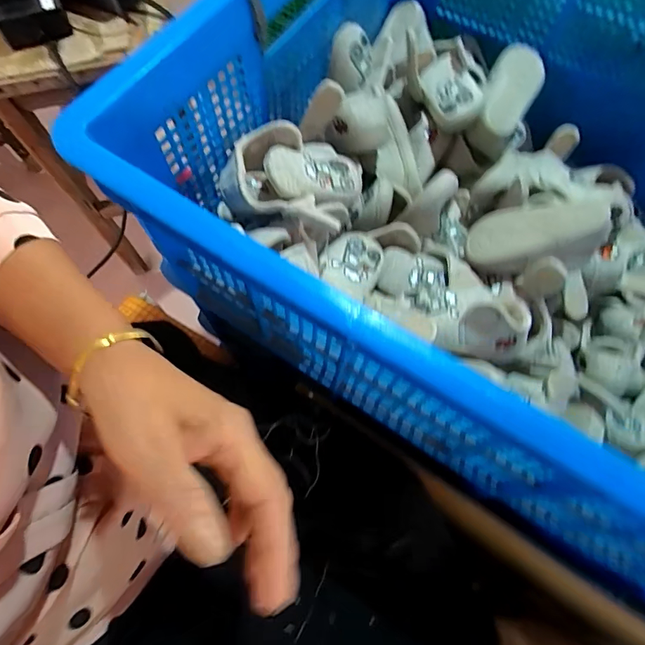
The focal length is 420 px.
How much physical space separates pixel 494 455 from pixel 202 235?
0.983 ft

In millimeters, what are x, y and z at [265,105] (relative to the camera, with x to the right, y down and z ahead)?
(-67, -256, 497)

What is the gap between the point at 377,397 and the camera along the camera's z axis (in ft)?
1.452

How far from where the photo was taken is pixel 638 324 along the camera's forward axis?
2.127 feet

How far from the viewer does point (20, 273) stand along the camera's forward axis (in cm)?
24.8

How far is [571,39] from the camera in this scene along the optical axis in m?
0.620

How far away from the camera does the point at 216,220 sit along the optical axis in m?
0.286

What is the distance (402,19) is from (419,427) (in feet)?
2.048

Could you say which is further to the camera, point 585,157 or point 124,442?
point 585,157

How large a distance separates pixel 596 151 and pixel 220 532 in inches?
35.36

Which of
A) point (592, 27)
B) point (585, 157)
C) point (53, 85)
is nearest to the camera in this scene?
point (53, 85)

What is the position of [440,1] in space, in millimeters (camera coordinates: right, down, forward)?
(188, -514, 673)

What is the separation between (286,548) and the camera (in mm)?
192

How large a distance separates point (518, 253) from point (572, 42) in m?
0.382

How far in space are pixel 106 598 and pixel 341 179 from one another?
0.449m

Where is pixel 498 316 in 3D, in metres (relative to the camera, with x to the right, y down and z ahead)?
(0.179, -0.006, 0.428)

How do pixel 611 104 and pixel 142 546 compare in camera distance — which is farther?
pixel 611 104

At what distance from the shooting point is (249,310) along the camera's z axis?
1.332 ft

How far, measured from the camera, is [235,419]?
21.0 centimetres

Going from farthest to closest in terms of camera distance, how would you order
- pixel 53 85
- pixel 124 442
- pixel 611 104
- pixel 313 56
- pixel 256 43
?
pixel 611 104 → pixel 313 56 → pixel 53 85 → pixel 256 43 → pixel 124 442

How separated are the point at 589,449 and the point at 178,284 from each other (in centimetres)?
42.2

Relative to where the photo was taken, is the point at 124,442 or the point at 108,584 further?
the point at 108,584

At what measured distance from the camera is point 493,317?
430mm
